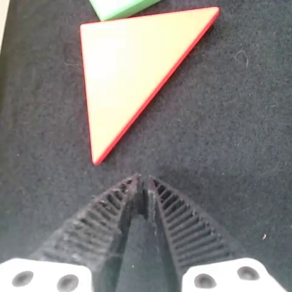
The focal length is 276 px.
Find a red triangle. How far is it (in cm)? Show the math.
Position in the image: (125, 69)
Edge pixels: (81, 25), (160, 89)
Size in the image = sqrt((160 - 81)^2 + (89 - 25)^2) = 102 px
Real size ≈ 5.0 cm
Depth = focal length * real size / size in the image = 276 * 5.0 / 102 = 13.5 cm
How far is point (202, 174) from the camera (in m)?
0.14
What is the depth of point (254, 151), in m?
0.14
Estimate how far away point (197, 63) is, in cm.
14.0
